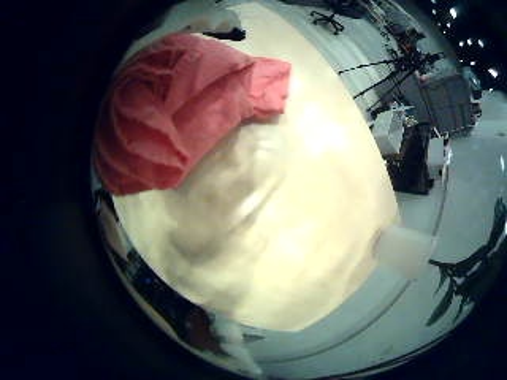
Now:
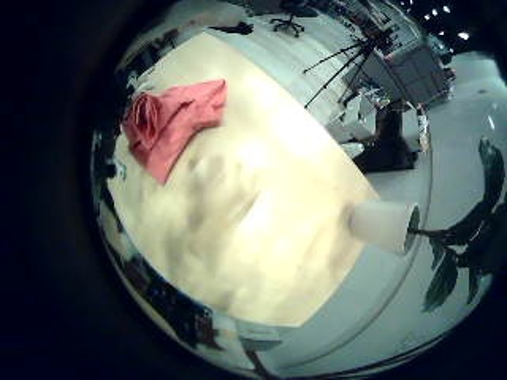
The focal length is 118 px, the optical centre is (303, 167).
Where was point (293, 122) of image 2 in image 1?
[355, 136]
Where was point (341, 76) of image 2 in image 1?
[376, 87]
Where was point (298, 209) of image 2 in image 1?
[342, 230]
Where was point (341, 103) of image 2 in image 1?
[369, 113]
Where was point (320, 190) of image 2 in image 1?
[363, 212]
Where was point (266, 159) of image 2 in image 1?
[326, 174]
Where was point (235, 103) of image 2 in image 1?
[299, 97]
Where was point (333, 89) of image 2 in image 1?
[365, 97]
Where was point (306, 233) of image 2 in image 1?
[341, 253]
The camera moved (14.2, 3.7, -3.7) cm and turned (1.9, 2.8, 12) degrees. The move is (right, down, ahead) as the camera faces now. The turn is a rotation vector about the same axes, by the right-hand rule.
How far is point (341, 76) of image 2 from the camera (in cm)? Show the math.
Match in image 1: (376, 87)
Lens distortion: too large to triangulate
Estimated depth: about 170.1 cm
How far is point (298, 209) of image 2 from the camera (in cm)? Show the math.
Match in image 1: (342, 230)
Lens distortion: too large to triangulate
Estimated depth: about 33.3 cm
